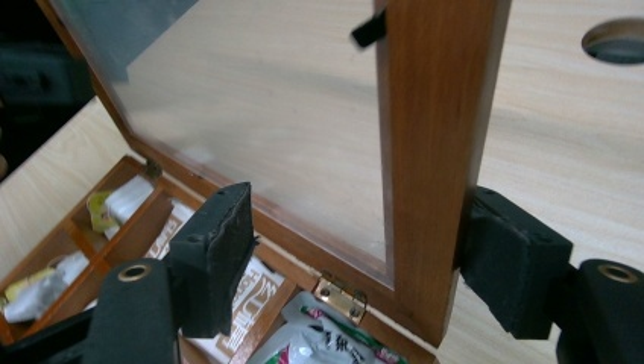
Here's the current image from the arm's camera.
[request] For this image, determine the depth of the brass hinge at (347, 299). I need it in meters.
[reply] 0.140 meters.
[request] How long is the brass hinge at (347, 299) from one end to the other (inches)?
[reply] 0.9 inches.
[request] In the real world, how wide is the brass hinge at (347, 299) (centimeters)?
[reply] 1.0 centimeters.
